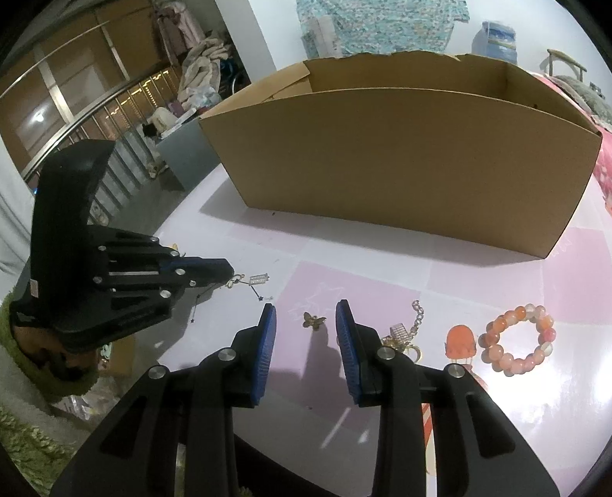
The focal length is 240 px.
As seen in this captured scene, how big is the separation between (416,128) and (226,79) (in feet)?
6.549

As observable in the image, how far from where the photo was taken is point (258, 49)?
1179 millimetres

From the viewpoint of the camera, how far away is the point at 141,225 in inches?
52.84

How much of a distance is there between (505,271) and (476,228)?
0.038 metres

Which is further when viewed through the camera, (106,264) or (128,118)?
(128,118)

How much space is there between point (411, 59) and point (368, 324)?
29.8 centimetres

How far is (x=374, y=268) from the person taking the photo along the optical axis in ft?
0.517

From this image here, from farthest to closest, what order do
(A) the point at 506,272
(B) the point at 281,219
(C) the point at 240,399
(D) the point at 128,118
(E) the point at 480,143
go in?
(D) the point at 128,118
(B) the point at 281,219
(A) the point at 506,272
(E) the point at 480,143
(C) the point at 240,399

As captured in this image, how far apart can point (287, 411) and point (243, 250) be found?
0.138m

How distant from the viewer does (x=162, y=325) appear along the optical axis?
180 mm

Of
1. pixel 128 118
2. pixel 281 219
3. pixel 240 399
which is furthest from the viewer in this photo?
pixel 128 118

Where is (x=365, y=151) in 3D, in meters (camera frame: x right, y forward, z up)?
(0.035, 0.128, 0.057)

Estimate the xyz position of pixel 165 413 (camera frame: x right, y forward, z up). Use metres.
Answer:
(-0.044, 0.051, -0.051)

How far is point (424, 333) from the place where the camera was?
12.0cm

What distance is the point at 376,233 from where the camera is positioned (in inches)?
6.90

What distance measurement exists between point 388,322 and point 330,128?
11.9cm

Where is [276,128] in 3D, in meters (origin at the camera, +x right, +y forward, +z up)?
(-0.019, 0.140, 0.078)

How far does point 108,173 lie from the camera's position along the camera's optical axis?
1549 millimetres

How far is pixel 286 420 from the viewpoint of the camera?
111 millimetres

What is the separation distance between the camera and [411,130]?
103 mm

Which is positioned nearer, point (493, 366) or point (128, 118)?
point (493, 366)

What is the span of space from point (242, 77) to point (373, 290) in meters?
2.049

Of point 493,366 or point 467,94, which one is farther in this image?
point 493,366
